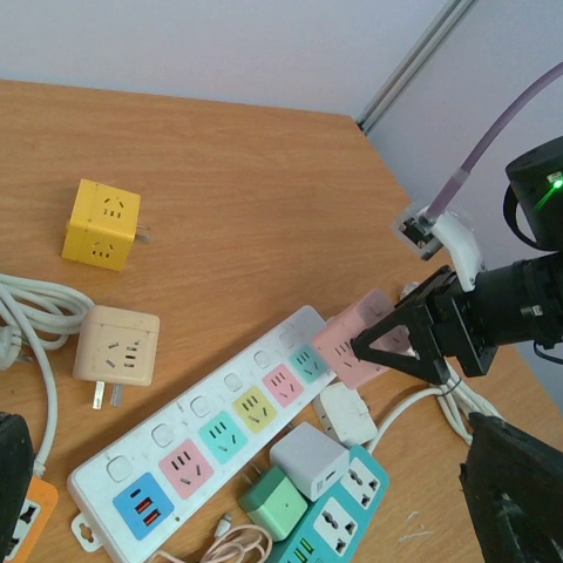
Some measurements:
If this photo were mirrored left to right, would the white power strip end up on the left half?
No
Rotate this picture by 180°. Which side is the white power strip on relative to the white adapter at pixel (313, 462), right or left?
Right
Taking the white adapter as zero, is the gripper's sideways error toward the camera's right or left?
Left
